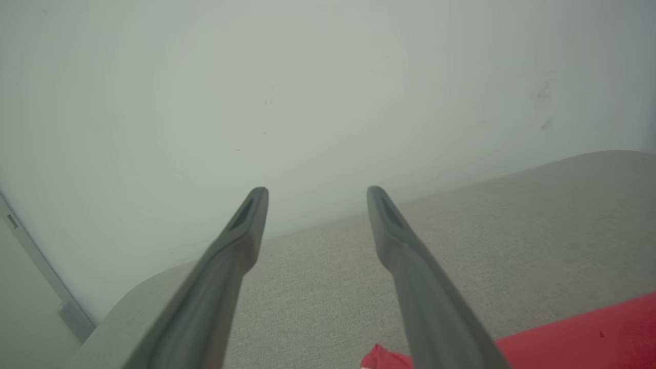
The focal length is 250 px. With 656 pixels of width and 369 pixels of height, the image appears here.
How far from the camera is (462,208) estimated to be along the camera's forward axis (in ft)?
1.41

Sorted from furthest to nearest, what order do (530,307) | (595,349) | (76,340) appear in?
1. (76,340)
2. (530,307)
3. (595,349)

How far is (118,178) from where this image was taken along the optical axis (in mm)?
607

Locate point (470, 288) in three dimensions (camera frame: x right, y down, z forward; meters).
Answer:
(0.158, 0.124, 0.273)

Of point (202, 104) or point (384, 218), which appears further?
point (202, 104)

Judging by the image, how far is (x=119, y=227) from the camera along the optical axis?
2.121 ft

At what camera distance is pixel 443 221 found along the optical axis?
1.331 feet

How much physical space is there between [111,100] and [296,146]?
17.05 inches

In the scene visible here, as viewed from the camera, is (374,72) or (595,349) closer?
(595,349)

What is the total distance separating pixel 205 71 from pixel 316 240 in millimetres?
446

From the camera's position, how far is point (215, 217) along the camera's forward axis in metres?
0.67

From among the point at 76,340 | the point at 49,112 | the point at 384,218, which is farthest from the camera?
the point at 76,340

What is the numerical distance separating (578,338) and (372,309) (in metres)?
0.18

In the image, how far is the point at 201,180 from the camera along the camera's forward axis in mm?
632

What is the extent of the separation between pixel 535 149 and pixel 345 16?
2.183 ft

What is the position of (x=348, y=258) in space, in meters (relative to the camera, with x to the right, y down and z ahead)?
(0.031, 0.122, 0.371)

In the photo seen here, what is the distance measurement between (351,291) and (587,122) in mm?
916

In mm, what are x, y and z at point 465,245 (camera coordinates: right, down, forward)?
(187, 95, 338)

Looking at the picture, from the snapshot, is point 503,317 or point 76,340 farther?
point 76,340

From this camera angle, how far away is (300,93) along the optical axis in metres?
0.60

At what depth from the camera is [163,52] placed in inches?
21.12

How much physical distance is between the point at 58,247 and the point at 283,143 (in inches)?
26.93

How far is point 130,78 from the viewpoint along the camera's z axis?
544 millimetres
